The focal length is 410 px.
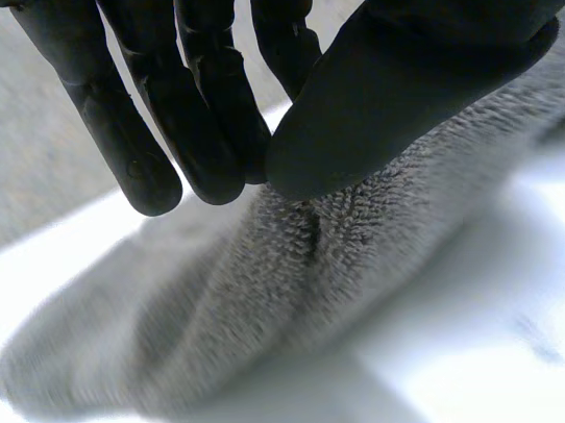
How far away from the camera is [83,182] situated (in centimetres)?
68.7

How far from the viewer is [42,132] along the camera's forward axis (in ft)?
2.103

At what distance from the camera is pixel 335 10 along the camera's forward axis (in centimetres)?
82.9

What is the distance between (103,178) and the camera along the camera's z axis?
2.295 ft

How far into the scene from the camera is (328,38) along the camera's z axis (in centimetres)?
83.8

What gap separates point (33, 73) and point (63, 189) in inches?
7.41

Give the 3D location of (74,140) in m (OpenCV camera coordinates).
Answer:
(-0.348, -0.120, 0.666)

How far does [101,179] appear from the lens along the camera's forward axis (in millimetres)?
699

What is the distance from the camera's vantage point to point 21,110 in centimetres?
62.1

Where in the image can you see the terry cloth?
(273, 289)

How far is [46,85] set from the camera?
629 millimetres

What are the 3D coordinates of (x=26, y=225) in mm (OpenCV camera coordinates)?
(-427, 23, 660)
